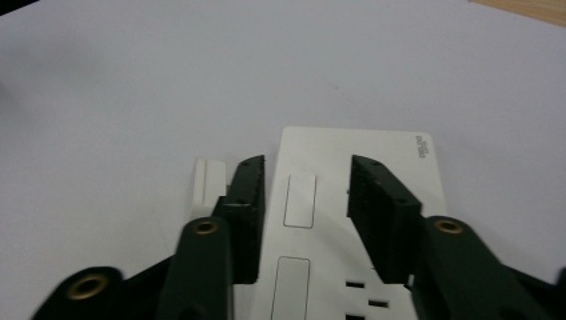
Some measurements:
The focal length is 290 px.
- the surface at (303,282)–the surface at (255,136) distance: 0.108 m.
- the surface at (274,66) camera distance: 0.245 m.
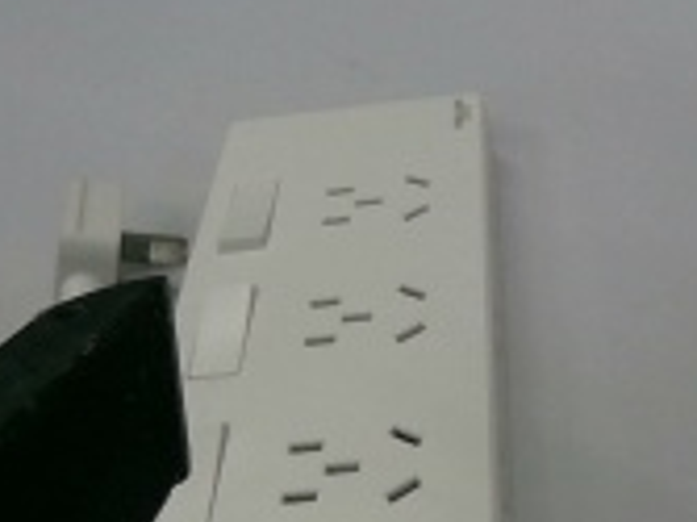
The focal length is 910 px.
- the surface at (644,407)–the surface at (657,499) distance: 0.026 m.
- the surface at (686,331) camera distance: 0.236 m.
